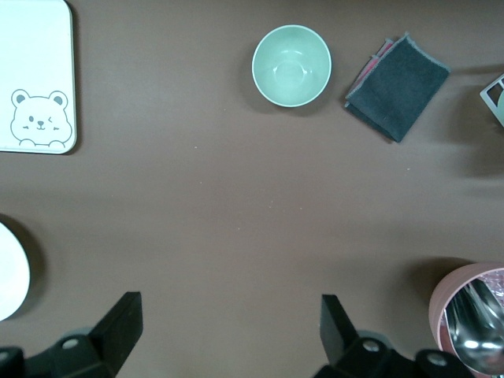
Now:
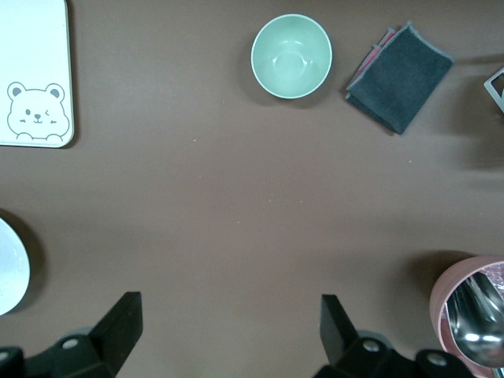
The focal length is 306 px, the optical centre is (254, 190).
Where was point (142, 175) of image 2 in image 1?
[143, 181]
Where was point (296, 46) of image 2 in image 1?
[296, 56]
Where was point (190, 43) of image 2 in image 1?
[192, 52]
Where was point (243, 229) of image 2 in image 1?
[243, 235]
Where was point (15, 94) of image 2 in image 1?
[19, 101]
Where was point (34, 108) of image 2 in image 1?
[37, 115]
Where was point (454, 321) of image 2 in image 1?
[453, 328]
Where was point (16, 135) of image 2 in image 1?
[19, 141]
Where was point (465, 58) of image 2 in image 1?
[461, 68]
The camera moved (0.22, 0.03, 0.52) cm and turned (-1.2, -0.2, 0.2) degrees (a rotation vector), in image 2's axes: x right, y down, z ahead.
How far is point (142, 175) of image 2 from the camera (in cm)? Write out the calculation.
In image 1: (143, 181)
Lens distortion: small
With the camera's turn undone = (143, 181) rotated by (1.2, 0.2, -0.2) degrees = (144, 175)
Disparity in x = 144 - 142 = 2 px, too small to triangulate
Depth by eye ~ 54.8 cm
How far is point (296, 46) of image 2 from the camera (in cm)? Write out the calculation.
In image 1: (296, 56)
Lens distortion: small
With the camera's turn undone = (296, 56) rotated by (1.2, 0.2, -0.2) degrees = (297, 48)
Disparity in y = 48 - 46 = 2 px, too small to triangulate
Depth by eye ~ 48.5 cm
